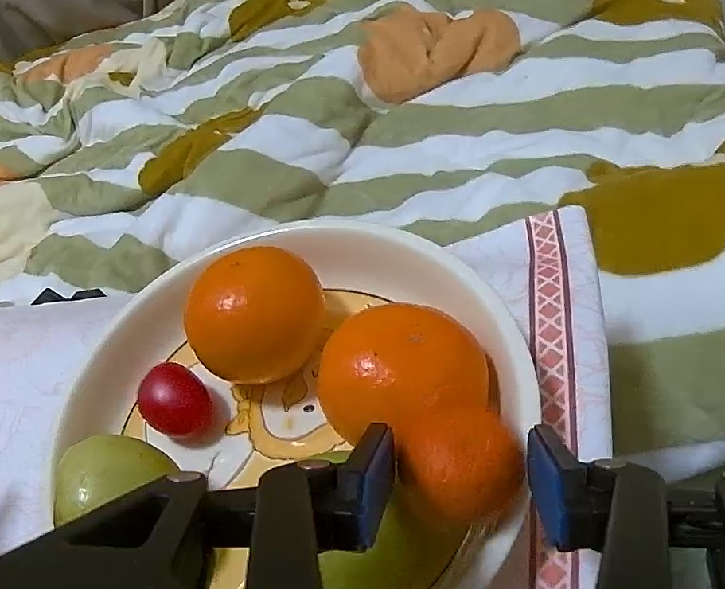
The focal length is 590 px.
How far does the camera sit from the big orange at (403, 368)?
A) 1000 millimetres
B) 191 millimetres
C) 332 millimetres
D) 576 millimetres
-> B) 191 millimetres
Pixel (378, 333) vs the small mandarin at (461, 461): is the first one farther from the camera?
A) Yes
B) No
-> A) Yes
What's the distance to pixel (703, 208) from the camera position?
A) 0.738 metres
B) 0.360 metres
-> B) 0.360 metres
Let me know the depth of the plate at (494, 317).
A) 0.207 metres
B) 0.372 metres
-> A) 0.207 metres
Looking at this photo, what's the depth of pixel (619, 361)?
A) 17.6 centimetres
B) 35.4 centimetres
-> B) 35.4 centimetres
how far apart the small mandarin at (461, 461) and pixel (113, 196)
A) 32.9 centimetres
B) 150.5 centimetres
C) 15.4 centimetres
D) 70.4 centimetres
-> D) 70.4 centimetres
